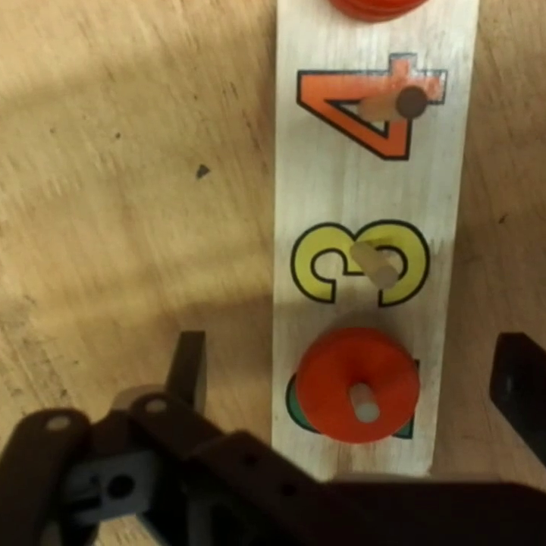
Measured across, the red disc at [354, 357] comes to thirty-seven millimetres.
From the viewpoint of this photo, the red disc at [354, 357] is one hundred sixty-six millimetres away.
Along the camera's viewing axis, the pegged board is one hundred sixty-nine millimetres out.
